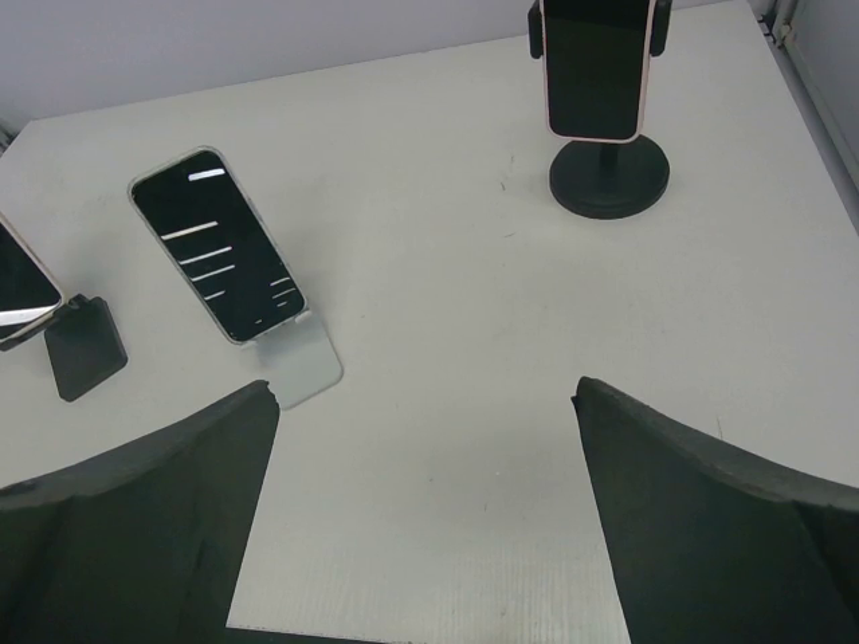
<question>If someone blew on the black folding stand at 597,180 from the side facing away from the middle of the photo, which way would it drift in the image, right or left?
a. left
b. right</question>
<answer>a. left</answer>
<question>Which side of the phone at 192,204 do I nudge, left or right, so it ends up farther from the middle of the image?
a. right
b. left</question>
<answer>a. right</answer>
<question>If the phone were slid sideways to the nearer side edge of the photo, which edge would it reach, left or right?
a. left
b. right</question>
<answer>a. left</answer>
